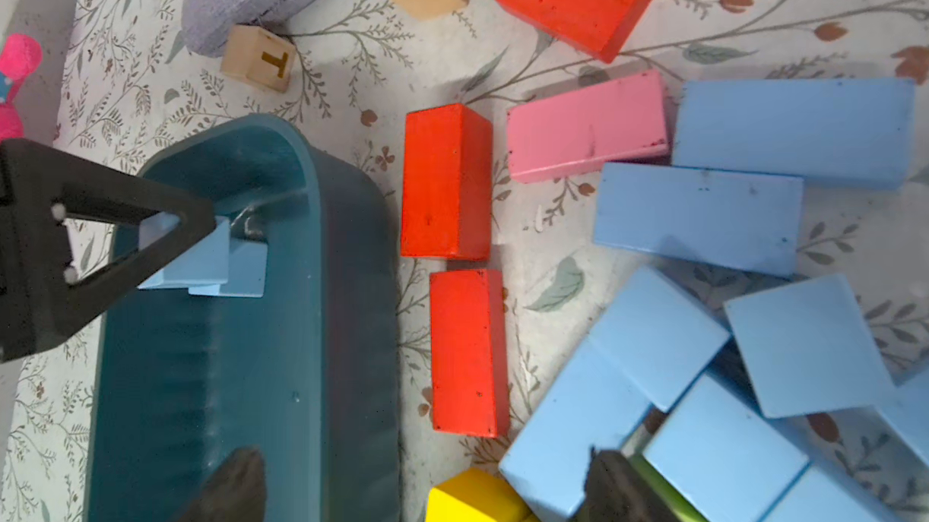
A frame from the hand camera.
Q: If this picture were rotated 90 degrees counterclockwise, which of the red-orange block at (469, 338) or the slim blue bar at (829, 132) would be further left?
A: the slim blue bar
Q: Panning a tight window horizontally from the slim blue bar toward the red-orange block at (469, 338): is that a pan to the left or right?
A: left
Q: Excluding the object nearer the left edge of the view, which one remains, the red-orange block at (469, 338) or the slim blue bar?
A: the slim blue bar
